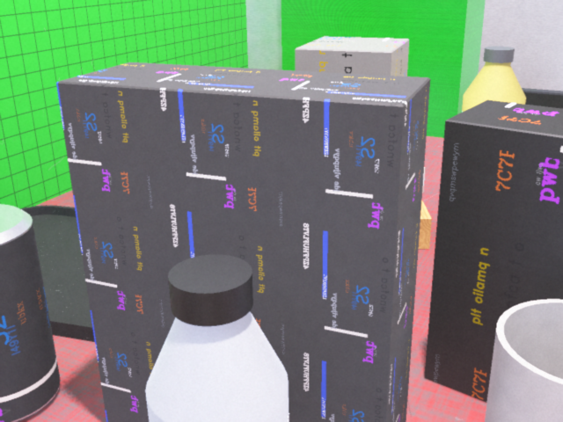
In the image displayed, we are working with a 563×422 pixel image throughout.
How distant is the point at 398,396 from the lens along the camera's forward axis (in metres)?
0.330

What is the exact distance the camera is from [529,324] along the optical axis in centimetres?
31.8

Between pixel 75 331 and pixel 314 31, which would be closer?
pixel 75 331

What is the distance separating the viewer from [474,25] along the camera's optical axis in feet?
8.025

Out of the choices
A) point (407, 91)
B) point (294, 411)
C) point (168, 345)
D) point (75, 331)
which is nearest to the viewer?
point (168, 345)

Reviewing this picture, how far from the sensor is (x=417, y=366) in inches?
17.07

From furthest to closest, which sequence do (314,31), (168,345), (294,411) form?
(314,31) > (294,411) > (168,345)

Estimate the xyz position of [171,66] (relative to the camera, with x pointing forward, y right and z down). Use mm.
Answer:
(340, -58, -77)

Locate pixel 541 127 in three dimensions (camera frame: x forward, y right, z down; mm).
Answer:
(336, 137, -44)

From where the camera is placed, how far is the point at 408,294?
1.049 feet

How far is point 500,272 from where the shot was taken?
1.193 feet

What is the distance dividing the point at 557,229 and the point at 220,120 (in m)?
0.188

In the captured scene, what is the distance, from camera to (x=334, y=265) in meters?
0.283

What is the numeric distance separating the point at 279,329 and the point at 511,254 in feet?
0.466

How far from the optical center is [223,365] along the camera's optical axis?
0.732 feet

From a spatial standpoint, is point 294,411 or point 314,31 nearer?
point 294,411

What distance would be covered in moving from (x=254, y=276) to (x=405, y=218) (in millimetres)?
75

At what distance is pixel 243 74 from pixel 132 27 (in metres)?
0.559

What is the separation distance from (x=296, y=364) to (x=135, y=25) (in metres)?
0.632

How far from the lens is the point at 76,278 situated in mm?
554

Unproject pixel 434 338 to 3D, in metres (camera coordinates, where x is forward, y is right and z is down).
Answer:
(0.406, 0.097, 0.081)

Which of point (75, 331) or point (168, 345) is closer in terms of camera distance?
point (168, 345)

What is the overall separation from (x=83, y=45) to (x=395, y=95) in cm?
58.0
